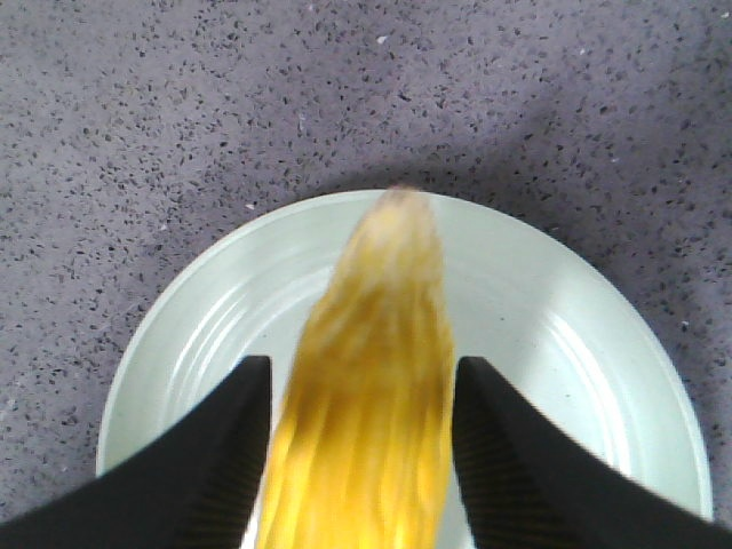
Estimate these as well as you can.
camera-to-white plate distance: 17.8 centimeters
